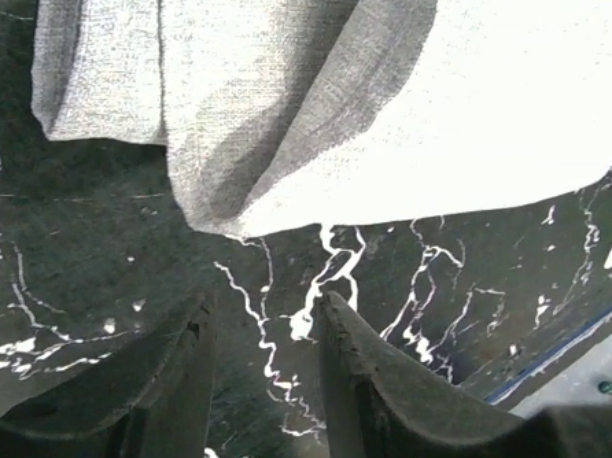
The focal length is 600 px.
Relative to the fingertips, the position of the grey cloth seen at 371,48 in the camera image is higher.
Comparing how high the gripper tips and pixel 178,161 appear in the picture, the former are lower.
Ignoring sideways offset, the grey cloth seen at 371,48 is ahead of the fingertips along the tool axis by 0.058 m.
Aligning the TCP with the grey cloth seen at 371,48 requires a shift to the right.
